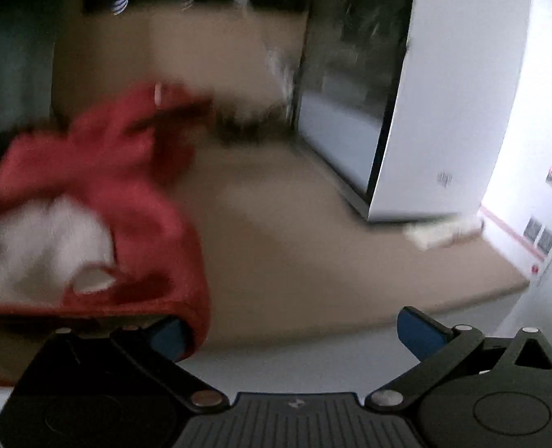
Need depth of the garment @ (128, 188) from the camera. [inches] 13.2in
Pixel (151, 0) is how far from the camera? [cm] 48.2cm
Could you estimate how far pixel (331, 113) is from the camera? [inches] 18.1in
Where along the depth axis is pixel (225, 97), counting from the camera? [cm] 64.7cm
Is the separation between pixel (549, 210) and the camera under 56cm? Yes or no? yes
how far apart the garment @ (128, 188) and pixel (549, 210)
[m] 0.509m
